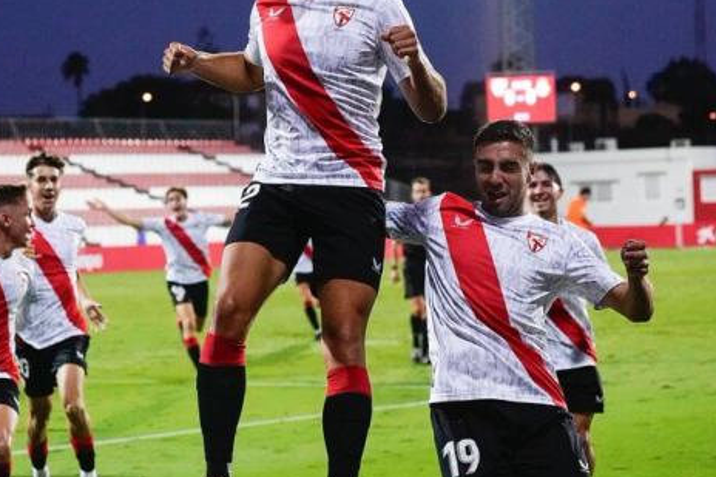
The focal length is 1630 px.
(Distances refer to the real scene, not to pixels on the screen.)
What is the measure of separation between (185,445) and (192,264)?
679cm

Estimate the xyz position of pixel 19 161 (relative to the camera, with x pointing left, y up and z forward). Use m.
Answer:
(12.83, 2.92, 61.45)

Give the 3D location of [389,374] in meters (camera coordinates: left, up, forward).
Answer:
(-0.40, -1.70, 20.46)

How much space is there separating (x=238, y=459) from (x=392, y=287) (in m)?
26.2

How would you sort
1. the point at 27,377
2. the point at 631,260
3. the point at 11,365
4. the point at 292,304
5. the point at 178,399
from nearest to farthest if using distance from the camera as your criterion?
1. the point at 631,260
2. the point at 11,365
3. the point at 27,377
4. the point at 178,399
5. the point at 292,304

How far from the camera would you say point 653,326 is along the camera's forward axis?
26573 mm

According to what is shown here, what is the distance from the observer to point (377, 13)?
662 cm

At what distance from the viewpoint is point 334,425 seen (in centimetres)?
673

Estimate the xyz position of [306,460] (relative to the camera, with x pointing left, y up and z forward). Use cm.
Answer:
(43, -185, 1363)

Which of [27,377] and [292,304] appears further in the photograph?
[292,304]

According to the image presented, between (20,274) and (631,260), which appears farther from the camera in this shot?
(20,274)

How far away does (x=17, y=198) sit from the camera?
32.2 ft

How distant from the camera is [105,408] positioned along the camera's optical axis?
58.7 feet

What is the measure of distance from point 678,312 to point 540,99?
91.5ft

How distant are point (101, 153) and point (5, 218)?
55.4m

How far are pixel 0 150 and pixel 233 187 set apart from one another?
9.01 metres

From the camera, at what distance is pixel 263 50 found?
6729 millimetres

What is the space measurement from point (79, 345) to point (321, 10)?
235 inches

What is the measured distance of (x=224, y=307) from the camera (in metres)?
6.65

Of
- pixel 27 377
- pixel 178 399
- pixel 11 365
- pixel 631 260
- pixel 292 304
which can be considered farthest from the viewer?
pixel 292 304

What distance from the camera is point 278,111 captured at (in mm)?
6692

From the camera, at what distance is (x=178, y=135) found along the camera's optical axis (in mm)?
68380

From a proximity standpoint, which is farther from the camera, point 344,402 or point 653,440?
point 653,440
